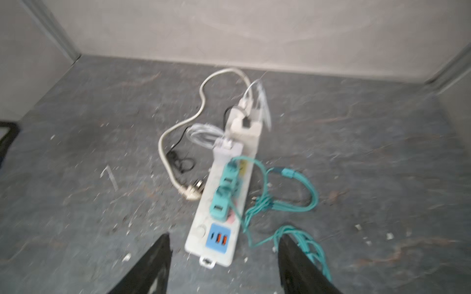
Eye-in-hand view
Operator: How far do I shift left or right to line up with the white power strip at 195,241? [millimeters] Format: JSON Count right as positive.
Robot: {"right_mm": -52}
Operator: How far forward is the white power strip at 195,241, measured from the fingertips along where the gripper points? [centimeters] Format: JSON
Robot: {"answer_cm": 11.1}
